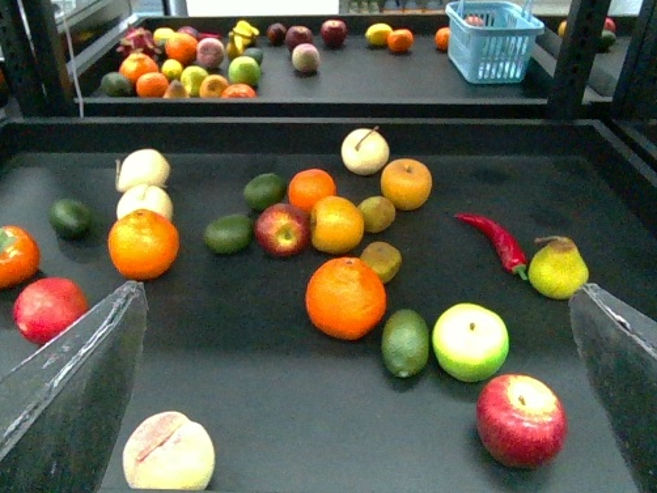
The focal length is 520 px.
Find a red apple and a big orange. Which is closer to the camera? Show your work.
Red apple: pixel (522, 420), depth ≈ 48.2 cm
Big orange: pixel (335, 219), depth ≈ 75.9 cm
Depths: 48.2 < 75.9
Answer: red apple
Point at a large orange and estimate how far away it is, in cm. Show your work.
Pixel: (344, 290)
Opposite edges: (316, 270), (374, 328)
Span in pixels = √((374 - 316)² + (328 - 270)²) = 82 px
Real span ≈ 9.7 cm
Distance from the camera = focal length × real span / span in pixels = 520 × 9.7 / 82 = 61.5 cm
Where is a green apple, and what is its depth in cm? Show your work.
Pixel: (470, 336)
Opposite edges: (470, 304), (470, 381)
Span in pixels = 381 - 304 = 77 px
Real span ≈ 8.6 cm
Distance from the camera = focal length × real span / span in pixels = 520 × 8.6 / 77 = 58.1 cm
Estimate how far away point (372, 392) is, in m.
0.58
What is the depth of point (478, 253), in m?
0.78
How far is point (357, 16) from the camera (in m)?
1.84
